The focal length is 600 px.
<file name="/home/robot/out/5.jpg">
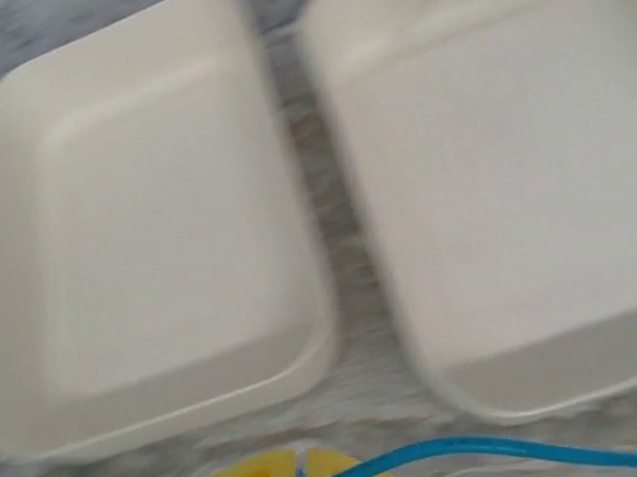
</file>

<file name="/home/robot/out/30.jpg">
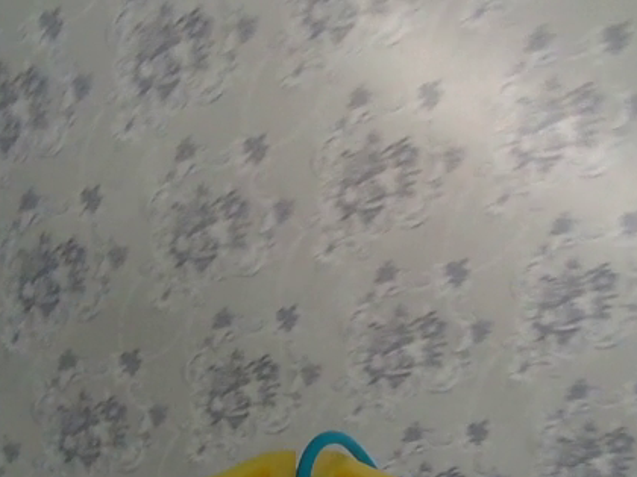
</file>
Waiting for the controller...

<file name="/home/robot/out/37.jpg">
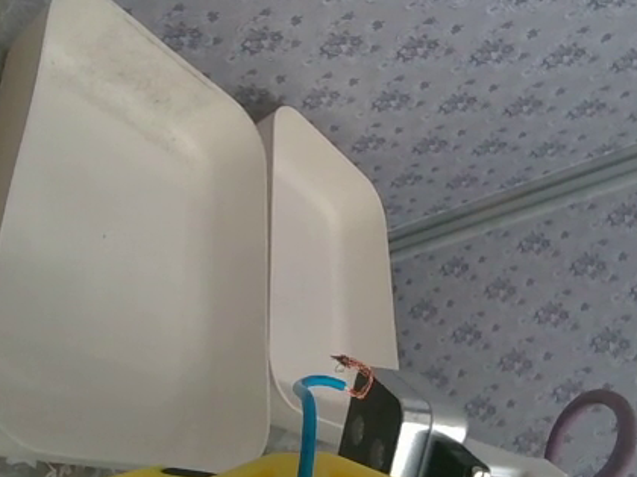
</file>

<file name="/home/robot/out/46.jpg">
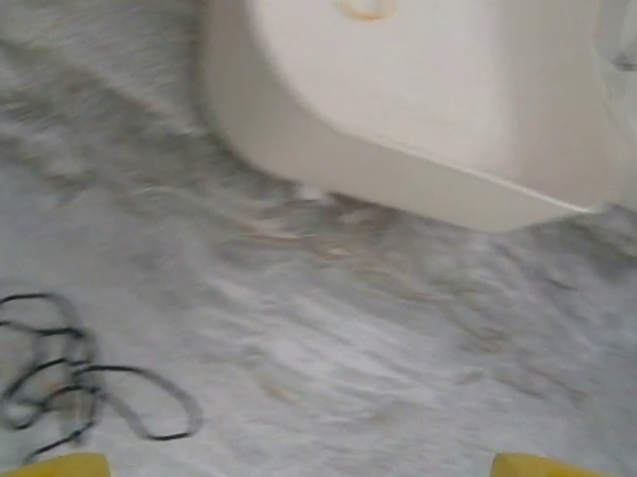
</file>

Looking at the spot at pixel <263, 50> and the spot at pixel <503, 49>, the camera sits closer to the spot at pixel <263, 50>.
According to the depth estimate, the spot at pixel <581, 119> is 39 centimeters from the camera.
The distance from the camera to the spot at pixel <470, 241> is 39 centimeters.
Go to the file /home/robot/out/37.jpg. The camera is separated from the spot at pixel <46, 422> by 40 centimeters.
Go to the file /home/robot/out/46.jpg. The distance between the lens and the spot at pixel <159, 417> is 25 centimeters.
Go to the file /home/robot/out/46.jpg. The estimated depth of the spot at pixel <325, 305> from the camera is 31 centimeters.
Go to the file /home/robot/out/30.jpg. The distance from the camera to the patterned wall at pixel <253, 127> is 29 centimeters.
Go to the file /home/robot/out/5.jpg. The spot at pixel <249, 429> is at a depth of 41 centimeters.
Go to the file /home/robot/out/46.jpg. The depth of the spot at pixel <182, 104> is 30 centimeters.
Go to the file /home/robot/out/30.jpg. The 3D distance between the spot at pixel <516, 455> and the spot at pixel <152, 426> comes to 19 centimeters.
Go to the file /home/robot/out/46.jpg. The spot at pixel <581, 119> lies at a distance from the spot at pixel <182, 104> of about 26 centimeters.
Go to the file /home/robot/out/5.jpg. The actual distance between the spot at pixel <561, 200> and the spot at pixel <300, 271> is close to 19 centimeters.
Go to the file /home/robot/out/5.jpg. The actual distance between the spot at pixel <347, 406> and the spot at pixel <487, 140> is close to 23 centimeters.
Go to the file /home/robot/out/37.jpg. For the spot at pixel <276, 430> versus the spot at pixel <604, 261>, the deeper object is the spot at pixel <604, 261>.
